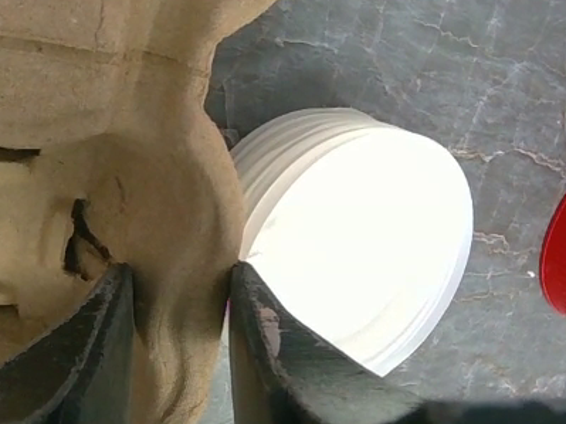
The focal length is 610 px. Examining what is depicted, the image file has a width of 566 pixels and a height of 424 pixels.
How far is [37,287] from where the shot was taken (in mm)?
158

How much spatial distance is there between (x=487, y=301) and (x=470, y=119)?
99 mm

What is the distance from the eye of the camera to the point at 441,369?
1.045ft

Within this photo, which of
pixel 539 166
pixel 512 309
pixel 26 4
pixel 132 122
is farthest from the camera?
pixel 512 309

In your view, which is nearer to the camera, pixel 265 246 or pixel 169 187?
pixel 169 187

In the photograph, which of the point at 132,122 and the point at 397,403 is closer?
the point at 397,403

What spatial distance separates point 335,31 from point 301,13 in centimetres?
1.5

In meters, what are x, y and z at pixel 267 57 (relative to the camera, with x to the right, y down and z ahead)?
(-0.006, -0.052, 0.205)

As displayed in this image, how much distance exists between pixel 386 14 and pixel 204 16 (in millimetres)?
121

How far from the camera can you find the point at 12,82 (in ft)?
0.36

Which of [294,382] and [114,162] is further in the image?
[114,162]

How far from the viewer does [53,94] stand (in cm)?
11.4

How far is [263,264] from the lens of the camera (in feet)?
0.60

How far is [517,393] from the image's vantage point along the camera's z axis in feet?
1.17

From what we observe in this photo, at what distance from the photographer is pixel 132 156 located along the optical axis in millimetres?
137

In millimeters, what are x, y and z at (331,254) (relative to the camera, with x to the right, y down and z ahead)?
(14, 13, 195)

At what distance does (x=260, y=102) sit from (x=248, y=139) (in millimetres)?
20

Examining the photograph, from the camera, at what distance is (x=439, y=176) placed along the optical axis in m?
0.19

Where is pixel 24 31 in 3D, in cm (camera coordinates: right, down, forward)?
(-4.7, -3.3, 10.6)

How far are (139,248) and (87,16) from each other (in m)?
0.06

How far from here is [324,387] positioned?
78 millimetres

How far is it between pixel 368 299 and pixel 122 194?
0.10 m

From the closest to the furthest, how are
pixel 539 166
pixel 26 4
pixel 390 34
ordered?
pixel 26 4 < pixel 390 34 < pixel 539 166
